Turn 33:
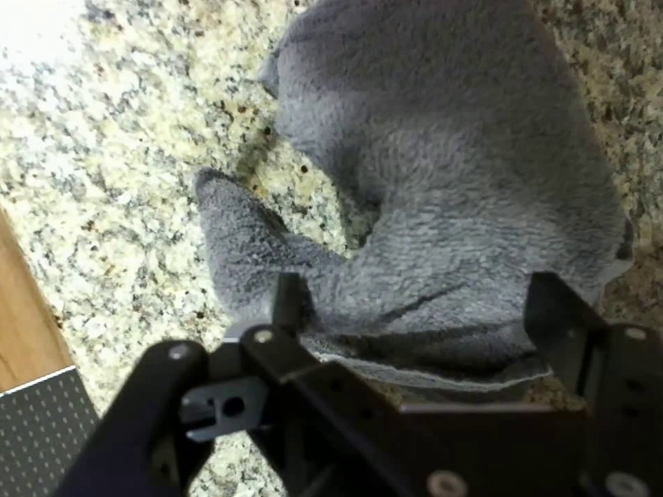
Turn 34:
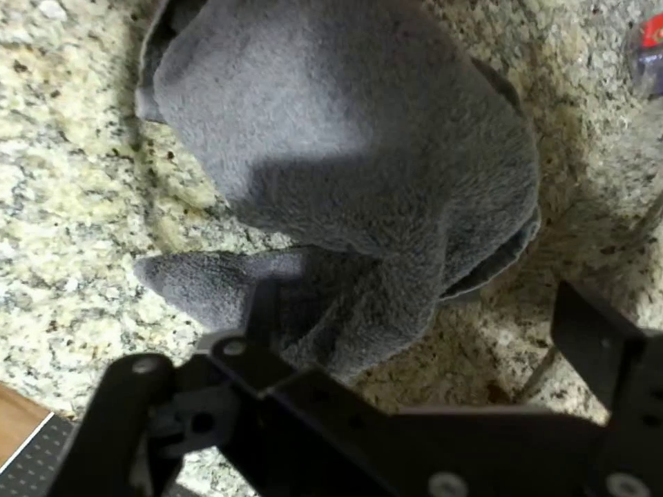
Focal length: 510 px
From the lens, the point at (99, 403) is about 0.095m away.
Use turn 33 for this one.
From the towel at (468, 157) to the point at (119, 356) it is 0.255m.
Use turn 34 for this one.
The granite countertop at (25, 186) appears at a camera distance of 0.277m.
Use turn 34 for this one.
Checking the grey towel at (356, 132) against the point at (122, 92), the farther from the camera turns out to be the point at (122, 92).
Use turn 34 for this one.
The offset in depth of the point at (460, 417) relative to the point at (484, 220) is -0.099m.
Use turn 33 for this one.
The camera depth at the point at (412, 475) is 0.070m.
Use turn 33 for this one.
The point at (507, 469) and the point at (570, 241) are 0.101m apart.
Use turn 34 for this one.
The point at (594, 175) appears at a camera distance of 0.494m.
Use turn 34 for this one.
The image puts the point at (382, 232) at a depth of 0.184m.
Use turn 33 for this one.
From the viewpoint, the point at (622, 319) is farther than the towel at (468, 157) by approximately 0.235m.
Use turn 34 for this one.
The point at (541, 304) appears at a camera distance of 0.436m.
